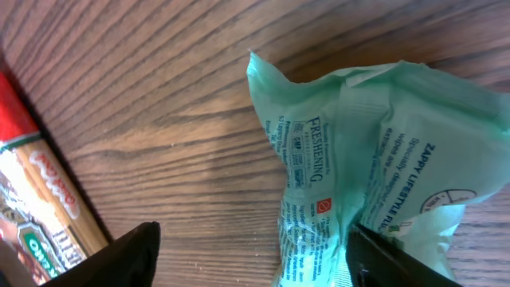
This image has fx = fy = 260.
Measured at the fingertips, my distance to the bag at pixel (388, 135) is 5.8 cm.
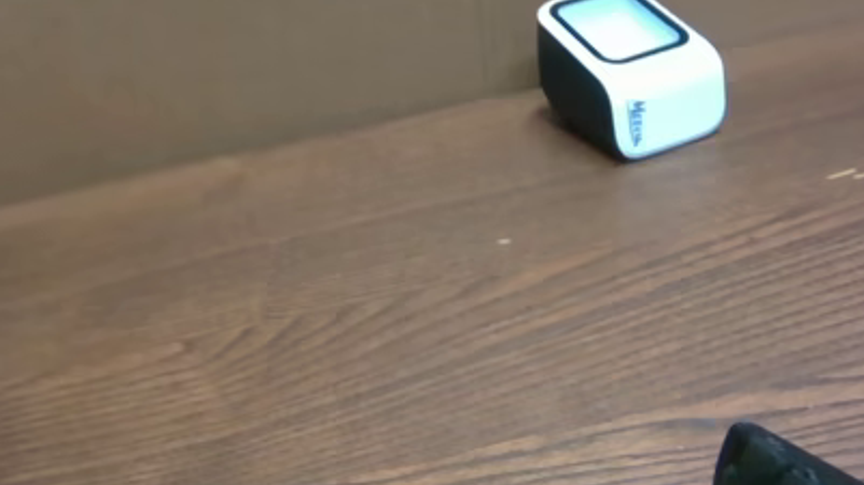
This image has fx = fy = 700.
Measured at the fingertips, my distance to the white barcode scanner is 43.7 cm.
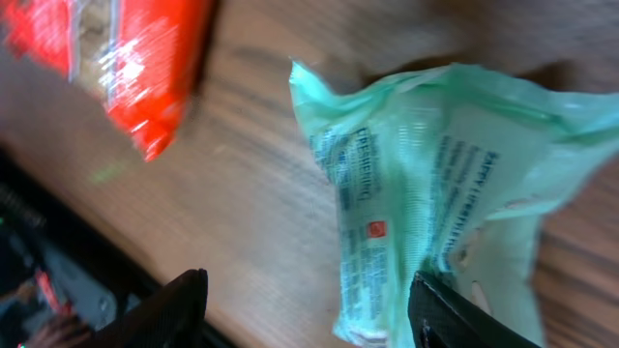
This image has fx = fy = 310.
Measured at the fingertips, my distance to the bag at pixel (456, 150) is 5.8 cm.
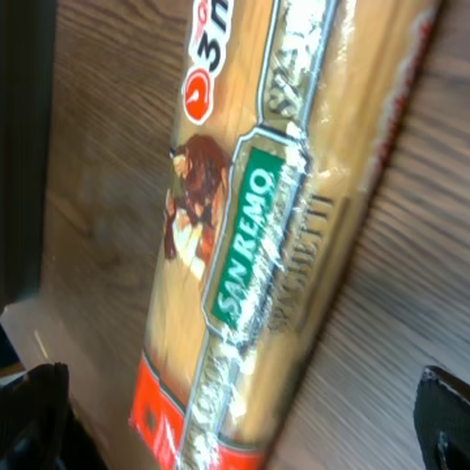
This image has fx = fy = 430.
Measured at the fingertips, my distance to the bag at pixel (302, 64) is 8.9 cm.
